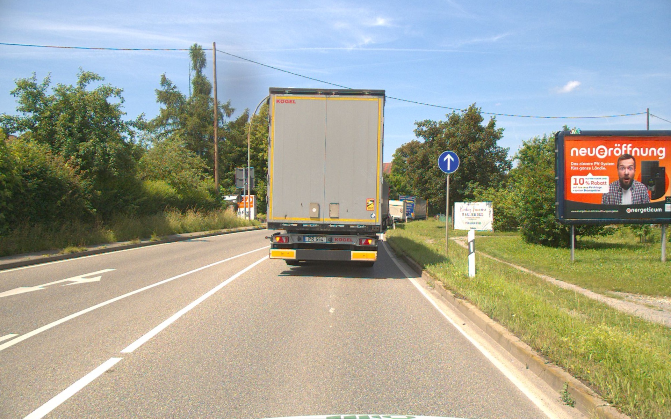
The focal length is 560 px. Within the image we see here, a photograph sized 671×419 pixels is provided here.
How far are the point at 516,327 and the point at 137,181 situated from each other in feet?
70.2

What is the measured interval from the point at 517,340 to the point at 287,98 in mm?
7947

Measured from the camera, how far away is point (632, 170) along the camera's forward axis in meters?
18.0

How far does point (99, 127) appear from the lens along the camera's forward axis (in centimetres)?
2268

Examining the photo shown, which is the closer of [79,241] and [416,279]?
[416,279]

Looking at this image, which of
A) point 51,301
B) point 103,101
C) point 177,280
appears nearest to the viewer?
point 51,301

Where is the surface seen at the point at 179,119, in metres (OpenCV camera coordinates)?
(-12.81, -6.59, 44.80)

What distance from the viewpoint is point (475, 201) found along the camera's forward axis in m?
36.8

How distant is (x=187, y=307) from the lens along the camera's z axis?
8482 mm

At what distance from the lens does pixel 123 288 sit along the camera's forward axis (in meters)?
10.2

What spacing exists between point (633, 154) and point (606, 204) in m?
1.75

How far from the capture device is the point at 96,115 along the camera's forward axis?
2291 cm

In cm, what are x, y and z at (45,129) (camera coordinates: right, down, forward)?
(-1102, -272, 2105)

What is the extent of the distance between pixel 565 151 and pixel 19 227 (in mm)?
16656

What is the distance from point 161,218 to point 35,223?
9150mm

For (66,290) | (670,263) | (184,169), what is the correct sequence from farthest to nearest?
(184,169)
(670,263)
(66,290)

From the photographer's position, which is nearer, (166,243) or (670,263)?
(670,263)

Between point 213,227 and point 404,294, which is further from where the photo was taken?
point 213,227

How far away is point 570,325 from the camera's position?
6.31 m

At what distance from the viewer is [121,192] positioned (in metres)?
23.6

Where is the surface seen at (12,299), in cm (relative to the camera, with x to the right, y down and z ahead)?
(-523, 142, 897)

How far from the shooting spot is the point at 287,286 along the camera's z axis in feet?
35.6

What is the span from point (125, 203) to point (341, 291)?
16.3m
